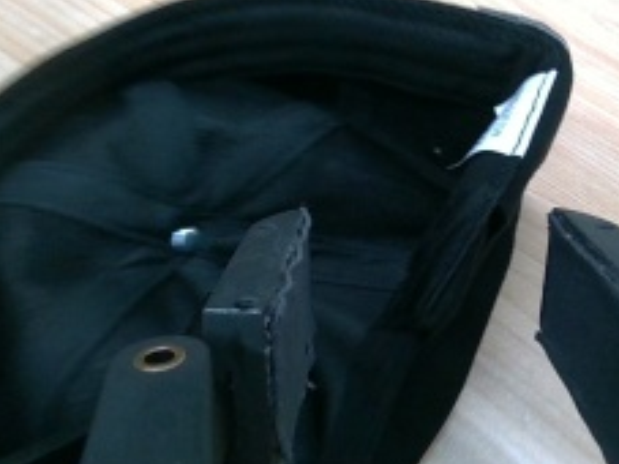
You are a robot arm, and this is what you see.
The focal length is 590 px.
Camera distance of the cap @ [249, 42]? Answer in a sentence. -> The cap @ [249, 42] has a depth from the camera of 0.196 metres.
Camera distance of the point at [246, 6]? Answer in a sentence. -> The point at [246, 6] has a depth from the camera of 0.191 metres.
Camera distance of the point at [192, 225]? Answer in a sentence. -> The point at [192, 225] has a depth from the camera of 0.196 metres.
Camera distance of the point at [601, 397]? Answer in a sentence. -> The point at [601, 397] has a depth from the camera of 0.079 metres.
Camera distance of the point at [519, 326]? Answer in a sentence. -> The point at [519, 326] has a depth from the camera of 0.171 metres.
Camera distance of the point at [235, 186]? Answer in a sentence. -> The point at [235, 186] has a depth from the camera of 0.195 metres.
